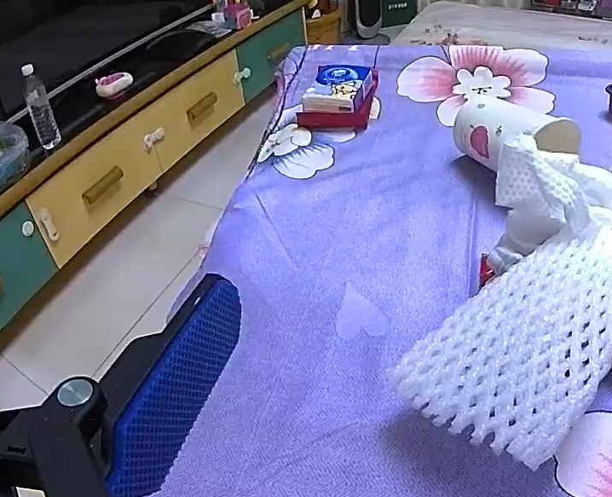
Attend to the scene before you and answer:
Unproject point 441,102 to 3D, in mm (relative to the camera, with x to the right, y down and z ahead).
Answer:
(142, -154, 525)

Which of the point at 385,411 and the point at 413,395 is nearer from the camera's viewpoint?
the point at 413,395

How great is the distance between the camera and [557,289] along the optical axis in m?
0.248

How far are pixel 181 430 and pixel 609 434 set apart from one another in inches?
10.56

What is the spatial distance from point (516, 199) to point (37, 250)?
5.056ft

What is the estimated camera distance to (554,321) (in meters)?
0.238

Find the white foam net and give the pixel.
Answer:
(528, 366)

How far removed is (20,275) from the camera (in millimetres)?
1449

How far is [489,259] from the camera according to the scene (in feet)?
1.048

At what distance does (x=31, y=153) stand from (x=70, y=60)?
13.89 inches

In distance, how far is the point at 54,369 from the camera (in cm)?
137.7

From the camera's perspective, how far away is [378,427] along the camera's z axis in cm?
29.8

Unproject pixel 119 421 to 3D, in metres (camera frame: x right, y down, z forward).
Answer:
(-0.031, 0.029, 0.079)

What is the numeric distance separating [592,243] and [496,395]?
0.105 meters

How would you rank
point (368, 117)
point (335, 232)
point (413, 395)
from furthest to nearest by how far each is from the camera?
1. point (368, 117)
2. point (335, 232)
3. point (413, 395)

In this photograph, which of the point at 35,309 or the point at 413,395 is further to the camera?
the point at 35,309

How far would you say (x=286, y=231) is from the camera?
41.2cm

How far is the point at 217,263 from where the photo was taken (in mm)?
397
